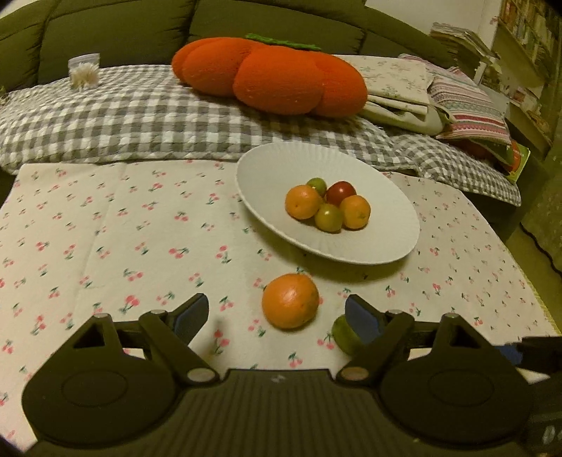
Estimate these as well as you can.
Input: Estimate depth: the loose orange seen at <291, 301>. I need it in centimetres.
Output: Roughly 17 cm
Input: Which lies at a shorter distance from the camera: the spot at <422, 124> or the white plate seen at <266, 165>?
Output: The white plate seen at <266, 165>
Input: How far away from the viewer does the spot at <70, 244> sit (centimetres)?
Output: Roughly 19 cm
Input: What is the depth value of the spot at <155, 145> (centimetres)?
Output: Roughly 30 cm
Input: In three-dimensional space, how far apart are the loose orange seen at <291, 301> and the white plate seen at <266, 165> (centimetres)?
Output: Roughly 18 cm
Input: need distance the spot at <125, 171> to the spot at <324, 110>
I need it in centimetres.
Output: Roughly 30 cm
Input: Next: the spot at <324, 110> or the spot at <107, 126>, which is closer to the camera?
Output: The spot at <107, 126>
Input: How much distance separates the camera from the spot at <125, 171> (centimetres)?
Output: Roughly 29 cm
